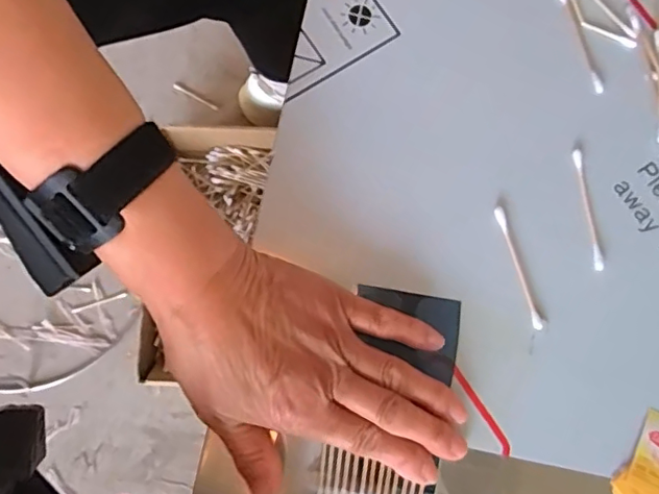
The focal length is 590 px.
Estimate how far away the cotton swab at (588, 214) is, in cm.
34.2
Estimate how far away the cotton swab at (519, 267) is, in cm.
33.4
